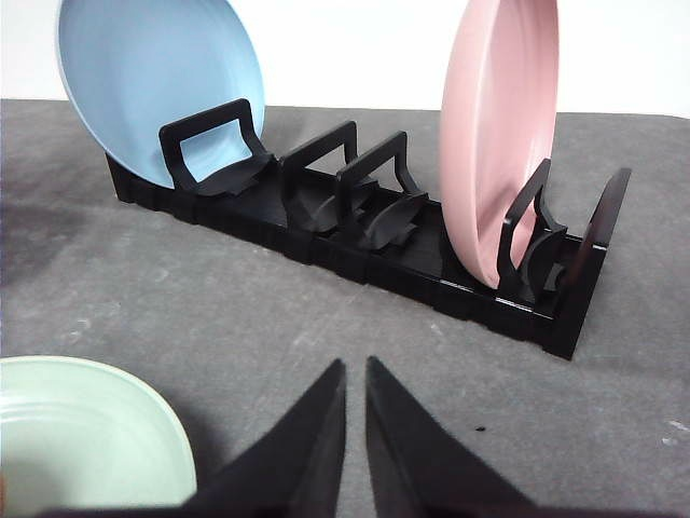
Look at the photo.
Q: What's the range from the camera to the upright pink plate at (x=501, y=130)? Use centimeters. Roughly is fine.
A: 36
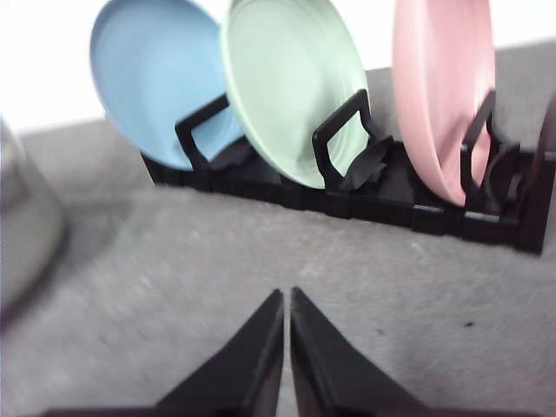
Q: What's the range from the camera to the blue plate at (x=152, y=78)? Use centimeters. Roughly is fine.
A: 44
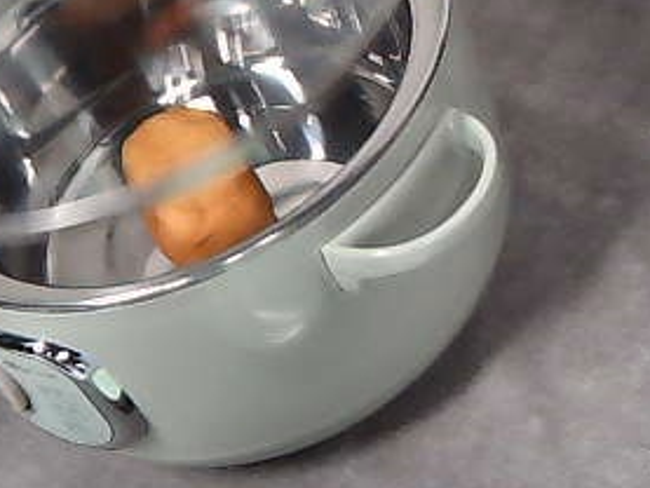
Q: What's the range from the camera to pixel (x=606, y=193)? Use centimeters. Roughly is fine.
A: 49
